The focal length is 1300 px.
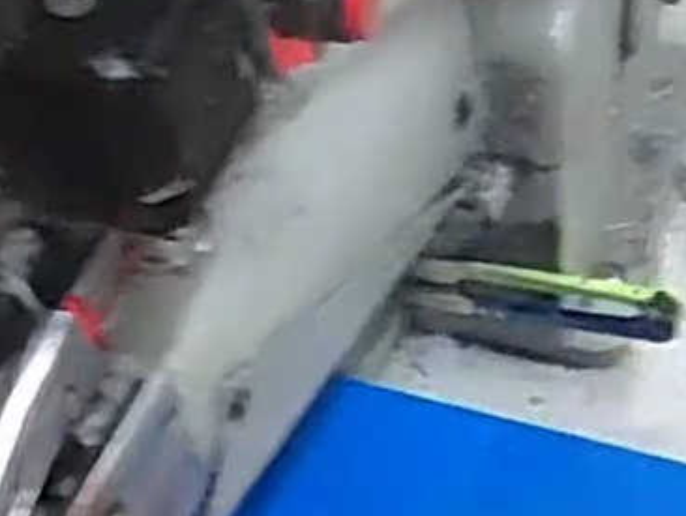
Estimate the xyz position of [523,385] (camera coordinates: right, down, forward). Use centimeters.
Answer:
(7.0, 4.9, 50.1)

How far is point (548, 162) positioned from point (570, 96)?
0.024 meters

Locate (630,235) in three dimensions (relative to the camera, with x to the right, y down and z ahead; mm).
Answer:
(120, -9, 533)

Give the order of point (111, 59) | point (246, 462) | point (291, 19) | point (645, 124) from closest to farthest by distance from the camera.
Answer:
point (111, 59) < point (291, 19) < point (246, 462) < point (645, 124)

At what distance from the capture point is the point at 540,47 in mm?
411

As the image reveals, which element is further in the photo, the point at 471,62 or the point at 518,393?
the point at 518,393

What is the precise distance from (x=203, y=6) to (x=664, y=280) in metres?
0.321

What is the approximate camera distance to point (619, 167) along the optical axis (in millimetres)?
550

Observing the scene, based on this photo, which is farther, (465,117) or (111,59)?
(465,117)

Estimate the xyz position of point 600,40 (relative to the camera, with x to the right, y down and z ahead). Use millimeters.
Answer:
(92, -78, 453)

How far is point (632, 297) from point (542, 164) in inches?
2.47

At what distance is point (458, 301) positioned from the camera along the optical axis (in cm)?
50.1

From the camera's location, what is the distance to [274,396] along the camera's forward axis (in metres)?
0.350

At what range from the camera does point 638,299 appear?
1.498 ft

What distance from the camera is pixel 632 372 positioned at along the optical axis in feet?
1.634

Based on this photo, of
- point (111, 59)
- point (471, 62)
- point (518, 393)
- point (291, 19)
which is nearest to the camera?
point (111, 59)

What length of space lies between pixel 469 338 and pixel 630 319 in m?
0.077

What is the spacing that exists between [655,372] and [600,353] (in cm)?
2.2

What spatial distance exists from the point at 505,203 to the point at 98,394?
18.4 centimetres

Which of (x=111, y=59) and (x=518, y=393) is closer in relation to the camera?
(x=111, y=59)

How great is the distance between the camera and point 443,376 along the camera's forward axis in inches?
20.15

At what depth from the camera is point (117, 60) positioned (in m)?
0.231

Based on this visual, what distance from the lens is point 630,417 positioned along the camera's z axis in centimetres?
48.6
